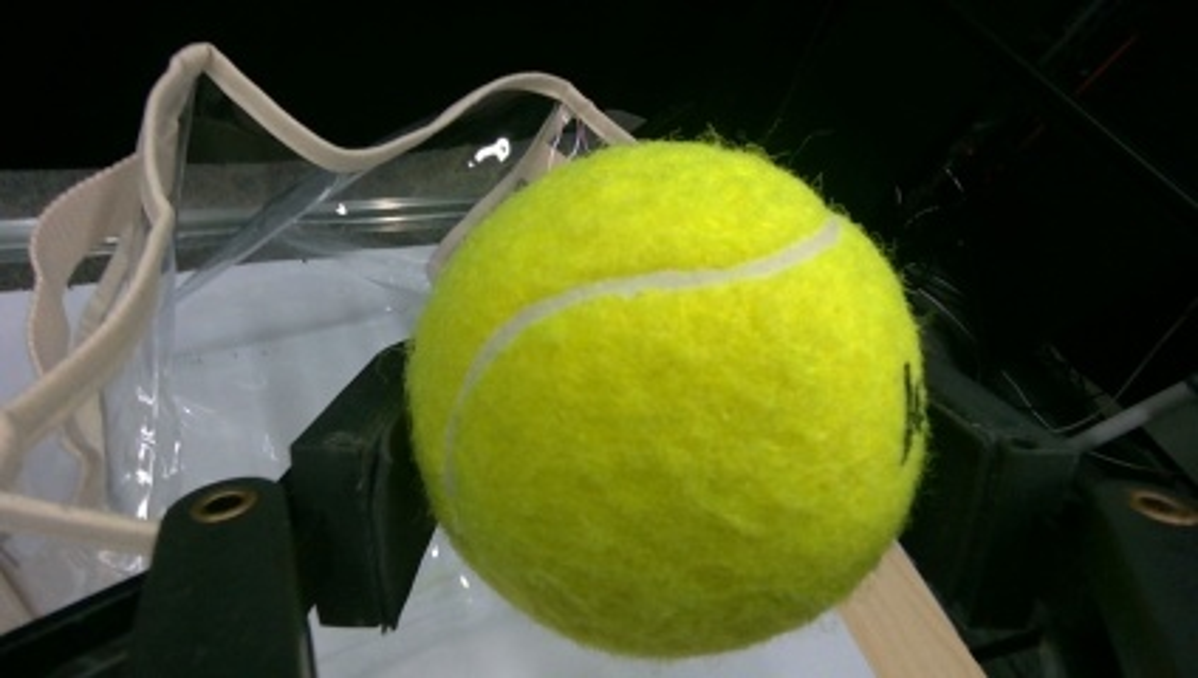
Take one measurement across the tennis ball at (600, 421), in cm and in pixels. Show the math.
Actual size ≈ 5.9 cm
Edges: (424, 481), (911, 318)
Size in the image = √((911 - 424)² + (481 - 318)²) = 514 px
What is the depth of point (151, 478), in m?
0.313
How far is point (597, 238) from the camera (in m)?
0.061
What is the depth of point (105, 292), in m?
0.291
